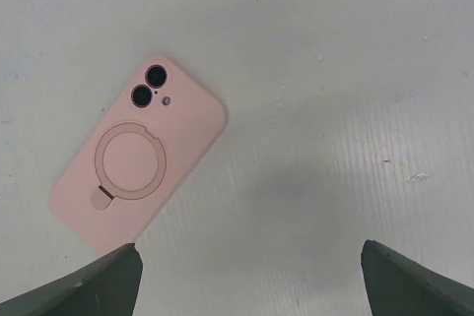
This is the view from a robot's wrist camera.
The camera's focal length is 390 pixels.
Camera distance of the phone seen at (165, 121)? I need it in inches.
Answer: 10.8 in
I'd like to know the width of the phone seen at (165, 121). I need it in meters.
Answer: 0.075 m
